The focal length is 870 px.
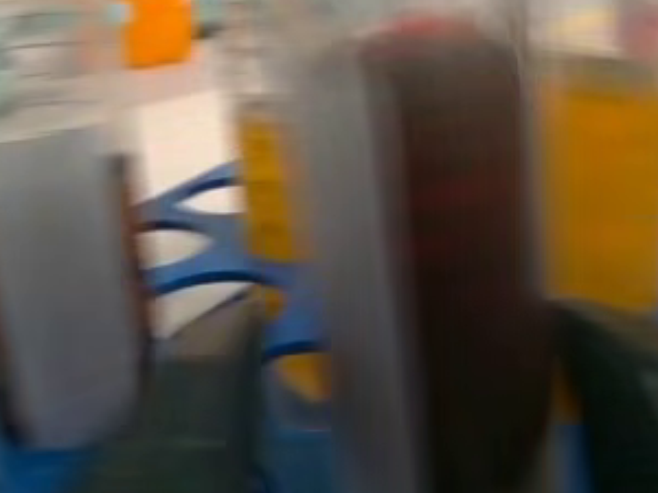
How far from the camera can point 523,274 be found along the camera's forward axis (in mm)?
87

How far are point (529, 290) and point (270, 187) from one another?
3.79 inches

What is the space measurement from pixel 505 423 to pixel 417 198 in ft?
0.085

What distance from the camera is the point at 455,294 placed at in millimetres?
85

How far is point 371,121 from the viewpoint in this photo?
8.1 cm

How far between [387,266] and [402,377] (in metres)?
0.012

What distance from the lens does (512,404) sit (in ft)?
0.292

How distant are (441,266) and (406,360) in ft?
0.035

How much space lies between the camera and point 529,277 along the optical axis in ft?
0.288

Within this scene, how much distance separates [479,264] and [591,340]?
0.057 feet

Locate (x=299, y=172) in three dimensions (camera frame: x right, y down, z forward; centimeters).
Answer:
(-0.3, -0.8, 9.3)

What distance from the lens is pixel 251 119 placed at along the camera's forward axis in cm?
17.3

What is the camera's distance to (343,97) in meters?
0.083

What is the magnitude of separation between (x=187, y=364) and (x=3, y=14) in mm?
55

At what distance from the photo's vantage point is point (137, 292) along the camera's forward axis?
0.431 ft

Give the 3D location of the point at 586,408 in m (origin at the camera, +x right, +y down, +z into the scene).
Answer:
(0.027, 0.017, 0.090)

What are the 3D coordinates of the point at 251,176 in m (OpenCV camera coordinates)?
(-0.016, -0.014, 0.178)

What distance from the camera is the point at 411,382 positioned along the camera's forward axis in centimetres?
8.8
